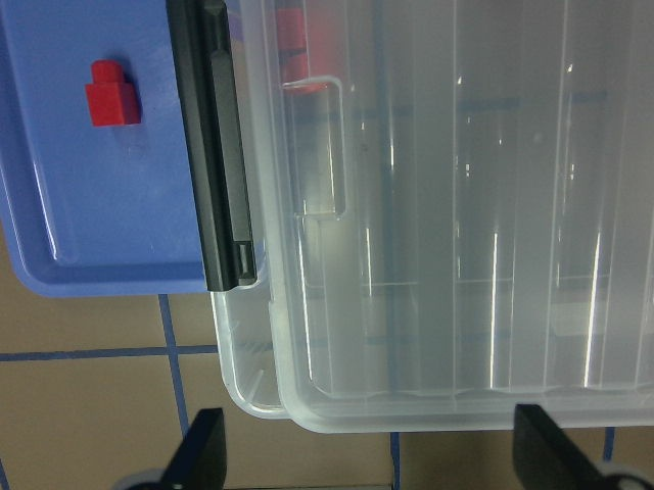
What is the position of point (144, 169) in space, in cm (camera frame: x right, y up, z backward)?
(-18.3, 7.6, -46.9)

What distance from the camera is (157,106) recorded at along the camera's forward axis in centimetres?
45.3

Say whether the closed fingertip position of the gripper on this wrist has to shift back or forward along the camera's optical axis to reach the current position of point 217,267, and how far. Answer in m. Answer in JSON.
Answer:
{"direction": "forward", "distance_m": 0.146}

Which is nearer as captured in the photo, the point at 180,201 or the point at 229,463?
the point at 180,201

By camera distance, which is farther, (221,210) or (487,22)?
(487,22)

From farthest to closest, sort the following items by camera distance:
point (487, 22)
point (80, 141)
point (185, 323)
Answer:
point (185, 323), point (80, 141), point (487, 22)

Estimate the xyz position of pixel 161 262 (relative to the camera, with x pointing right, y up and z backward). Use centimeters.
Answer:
(-17.4, -1.7, -49.2)

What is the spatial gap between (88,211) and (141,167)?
0.074 meters

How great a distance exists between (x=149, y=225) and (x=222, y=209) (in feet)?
0.709

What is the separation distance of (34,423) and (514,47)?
0.659m

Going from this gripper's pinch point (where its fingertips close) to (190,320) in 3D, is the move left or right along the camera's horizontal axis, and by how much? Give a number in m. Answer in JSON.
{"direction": "left", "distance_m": 0.163}

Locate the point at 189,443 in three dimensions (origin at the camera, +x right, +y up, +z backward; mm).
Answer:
(-37, -51, -124)

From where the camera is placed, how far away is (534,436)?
12.9 cm

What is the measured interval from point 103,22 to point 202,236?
271 mm

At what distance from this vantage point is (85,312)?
51.5 cm

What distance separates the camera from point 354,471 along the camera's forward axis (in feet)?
1.824

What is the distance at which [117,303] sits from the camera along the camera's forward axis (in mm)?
510

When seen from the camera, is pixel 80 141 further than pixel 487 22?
Yes

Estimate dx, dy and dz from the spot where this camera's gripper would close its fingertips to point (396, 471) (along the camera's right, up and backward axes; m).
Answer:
(0.066, -0.204, -0.392)

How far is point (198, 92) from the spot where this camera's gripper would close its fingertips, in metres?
0.211

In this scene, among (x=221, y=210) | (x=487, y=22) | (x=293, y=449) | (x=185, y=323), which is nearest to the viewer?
(x=221, y=210)

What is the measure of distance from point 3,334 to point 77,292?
0.130m

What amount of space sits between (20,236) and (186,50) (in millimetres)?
310

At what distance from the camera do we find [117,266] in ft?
1.618

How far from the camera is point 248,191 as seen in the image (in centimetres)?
30.7

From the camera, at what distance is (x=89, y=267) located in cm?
49.4

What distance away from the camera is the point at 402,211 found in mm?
470
